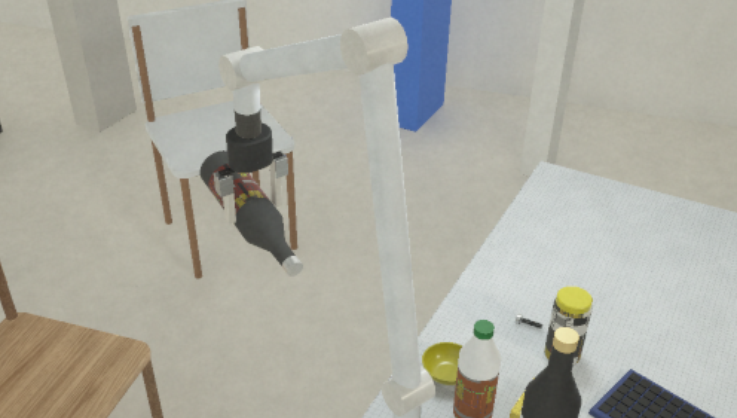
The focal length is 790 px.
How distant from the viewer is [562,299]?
130.1 centimetres

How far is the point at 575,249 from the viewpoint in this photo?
1.640 metres

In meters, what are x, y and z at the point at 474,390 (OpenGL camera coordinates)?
(0.161, -0.275, -1.186)

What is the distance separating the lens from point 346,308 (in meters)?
2.732

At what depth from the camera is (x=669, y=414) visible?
4.126 ft

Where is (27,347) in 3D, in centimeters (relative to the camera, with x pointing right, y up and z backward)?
(-84.1, -34.1, -191.8)

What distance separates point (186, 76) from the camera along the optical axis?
2855 millimetres

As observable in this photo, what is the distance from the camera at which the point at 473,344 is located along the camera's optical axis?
3.814ft

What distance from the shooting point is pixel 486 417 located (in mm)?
1227

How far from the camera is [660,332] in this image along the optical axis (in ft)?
4.716

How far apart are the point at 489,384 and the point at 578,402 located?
6.66 inches

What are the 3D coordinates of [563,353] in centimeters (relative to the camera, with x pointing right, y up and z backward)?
(24.8, -18.3, -99.7)

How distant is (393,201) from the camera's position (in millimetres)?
982
